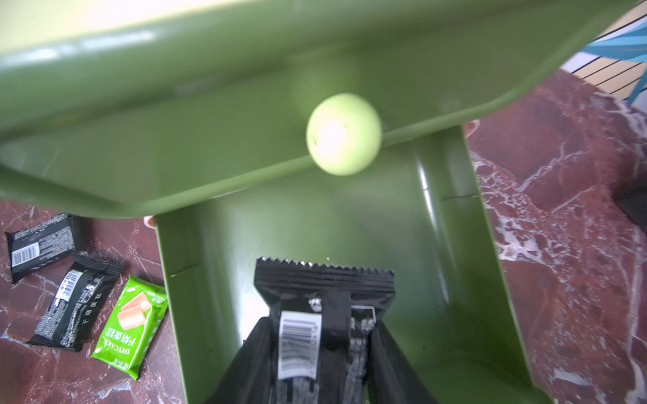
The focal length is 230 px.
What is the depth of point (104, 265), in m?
0.24
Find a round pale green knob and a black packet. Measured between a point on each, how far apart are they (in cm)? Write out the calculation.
Round pale green knob: at (344, 128), depth ≈ 6.5 cm
Black packet: at (64, 327), depth ≈ 21.3 cm
Difference in the image plane ≈ 27.9 cm
Depth difference = 21.3 - 6.5 = 14.8 cm
Straight-line distance = √(difference in the image plane² + depth difference²) = √(27.9² + 14.8²) = 31.6 cm
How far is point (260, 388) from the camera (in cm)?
7.4
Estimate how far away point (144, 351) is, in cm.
21.7
